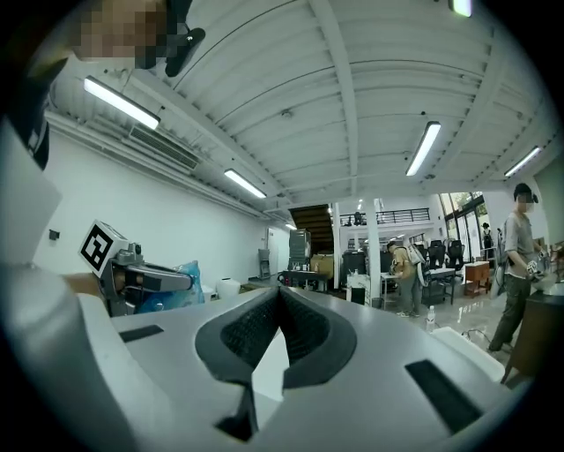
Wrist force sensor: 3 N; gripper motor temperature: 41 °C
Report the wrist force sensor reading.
3 N
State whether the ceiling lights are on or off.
The ceiling lights are on.
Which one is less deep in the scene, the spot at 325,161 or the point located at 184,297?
point located at 184,297
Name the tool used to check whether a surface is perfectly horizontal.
A spirit level
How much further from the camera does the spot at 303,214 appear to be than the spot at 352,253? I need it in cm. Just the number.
137
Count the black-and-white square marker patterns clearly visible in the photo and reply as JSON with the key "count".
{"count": 1}
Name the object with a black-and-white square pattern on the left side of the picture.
It is a white block with a black-and-white fiducial marker on it, next to a gripper-like device.
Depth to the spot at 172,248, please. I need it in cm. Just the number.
232
